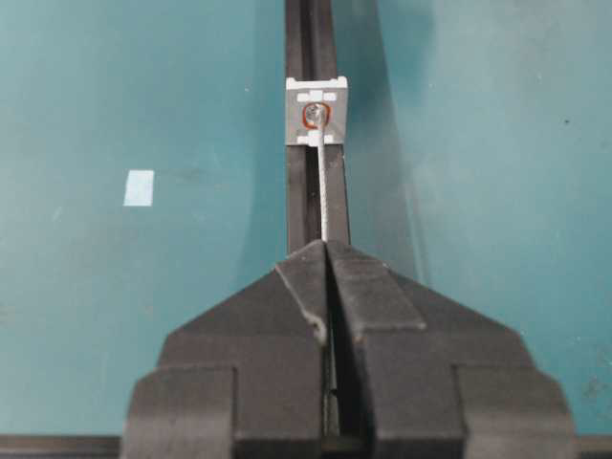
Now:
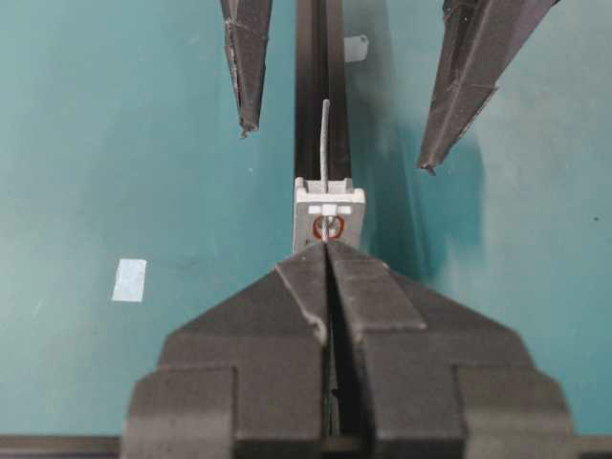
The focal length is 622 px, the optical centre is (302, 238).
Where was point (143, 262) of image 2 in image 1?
[151, 173]
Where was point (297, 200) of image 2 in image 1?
[287, 89]
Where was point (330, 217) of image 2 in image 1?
[317, 104]
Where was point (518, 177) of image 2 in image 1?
[496, 87]
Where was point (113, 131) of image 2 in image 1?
[116, 60]
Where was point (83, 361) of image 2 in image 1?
[101, 258]
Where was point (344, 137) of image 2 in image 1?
[330, 46]
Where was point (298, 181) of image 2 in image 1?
[288, 80]
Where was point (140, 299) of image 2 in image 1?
[149, 203]
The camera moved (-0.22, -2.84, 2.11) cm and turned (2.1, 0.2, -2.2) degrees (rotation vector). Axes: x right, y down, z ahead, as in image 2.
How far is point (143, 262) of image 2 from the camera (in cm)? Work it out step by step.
In image 1: (151, 173)
Lens distortion: small
Without the rotation = (151, 173) rotated by (-2.1, -0.2, 2.2) degrees = (151, 190)
Parallax in y = 190 - 262 = -72 px
Pixels from centre = 190 - 238 = -48 px
Depth = (focal length · move down - pixels from centre · move ahead) / parallax = (622 · (-2.84) - (-48) · 2.11) / (-72) = (-1766.48 - (-101.28)) / (-72) = -1665.2 / (-72) = 23.1 cm
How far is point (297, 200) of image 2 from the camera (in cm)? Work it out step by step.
In image 1: (287, 89)
Lens distortion: small
Without the rotation = (287, 89) rotated by (-2.1, -0.2, 2.2) degrees = (290, 112)
Parallax in y = 112 - 200 = -88 px
Pixels from centre = 112 - 238 = -126 px
Depth = (focal length · move down - pixels from centre · move ahead) / parallax = (622 · (-2.84) - (-126) · 2.11) / (-88) = (-1766.48 - (-265.86)) / (-88) = -1500.62 / (-88) = 17.1 cm
